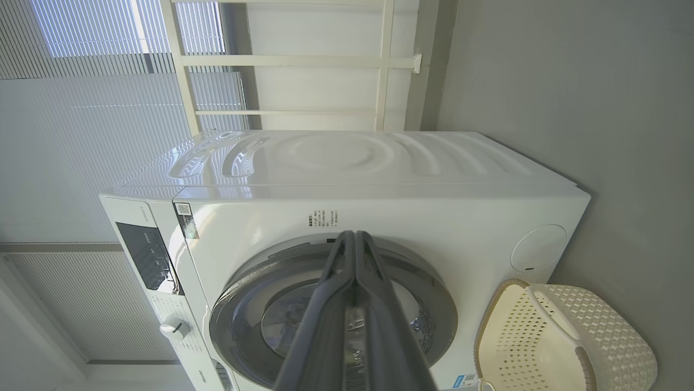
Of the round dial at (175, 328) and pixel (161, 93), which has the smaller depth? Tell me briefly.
The round dial at (175, 328), it seems.
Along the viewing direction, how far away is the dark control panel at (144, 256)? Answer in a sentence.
The camera is 44.3 centimetres from the dark control panel at (144, 256).
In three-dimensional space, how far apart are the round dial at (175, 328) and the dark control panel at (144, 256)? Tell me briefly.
Estimated: 17.0 centimetres.
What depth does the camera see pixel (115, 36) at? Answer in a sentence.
The camera is 114.2 centimetres from pixel (115, 36).
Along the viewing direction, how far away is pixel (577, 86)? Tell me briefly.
48.2 centimetres or so.
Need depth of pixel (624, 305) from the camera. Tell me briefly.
Estimated at 39.7 centimetres.
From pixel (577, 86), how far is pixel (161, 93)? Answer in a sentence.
I get 158.9 centimetres.
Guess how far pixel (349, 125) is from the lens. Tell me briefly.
Roughly 123.7 centimetres from the viewpoint.
